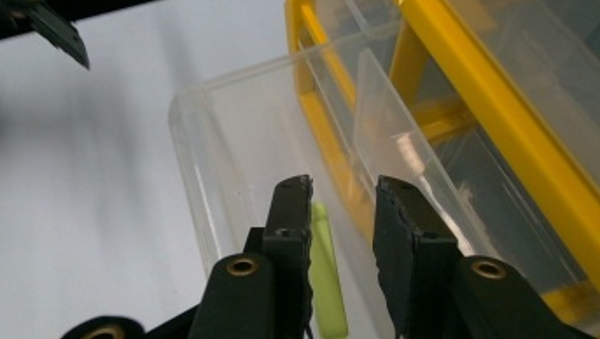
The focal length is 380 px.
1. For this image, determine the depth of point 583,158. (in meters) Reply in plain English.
The camera sees point 583,158 at a depth of 0.094m.
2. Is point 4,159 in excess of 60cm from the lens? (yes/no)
No.
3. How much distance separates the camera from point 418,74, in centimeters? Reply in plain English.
Relative to the camera, point 418,74 sits at a depth of 17.9cm.
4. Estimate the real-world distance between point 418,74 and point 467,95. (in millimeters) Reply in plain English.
The vector from point 418,74 to point 467,95 has a length of 66mm.
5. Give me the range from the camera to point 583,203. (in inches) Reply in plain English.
Along the camera's viewing axis, point 583,203 is 3.6in out.
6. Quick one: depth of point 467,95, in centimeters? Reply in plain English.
The depth of point 467,95 is 11.7cm.
